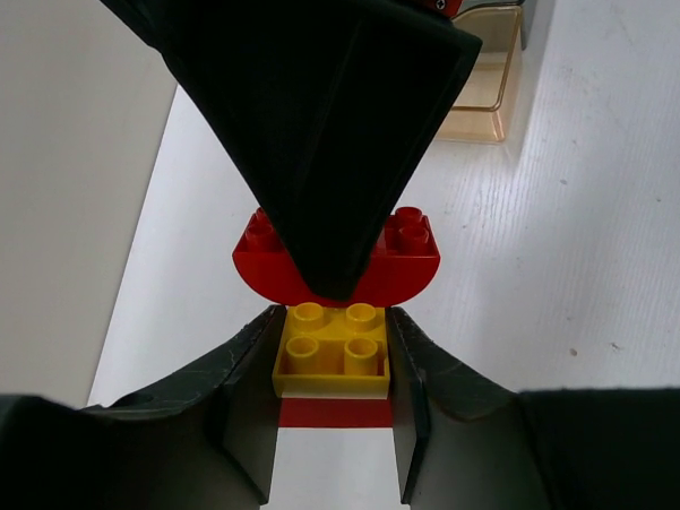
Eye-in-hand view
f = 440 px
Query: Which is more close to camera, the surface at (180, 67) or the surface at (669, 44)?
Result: The surface at (180, 67)
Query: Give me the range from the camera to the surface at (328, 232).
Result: 4.7 inches
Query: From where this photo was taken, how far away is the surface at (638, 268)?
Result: 11.9 inches
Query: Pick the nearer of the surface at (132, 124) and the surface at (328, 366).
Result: The surface at (328, 366)
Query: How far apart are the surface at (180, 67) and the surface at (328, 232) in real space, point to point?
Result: 2.1 inches
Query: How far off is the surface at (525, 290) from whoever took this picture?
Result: 13.1 inches
